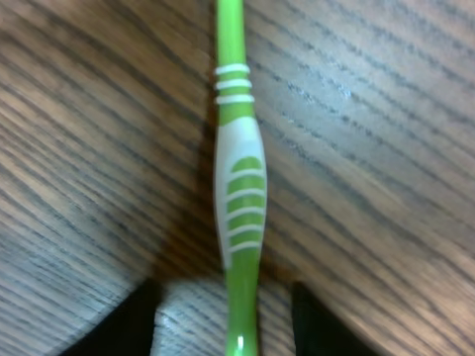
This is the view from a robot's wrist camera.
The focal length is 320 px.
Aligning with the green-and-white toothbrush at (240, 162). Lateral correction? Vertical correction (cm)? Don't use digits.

Zero centimetres right; four centimetres up.

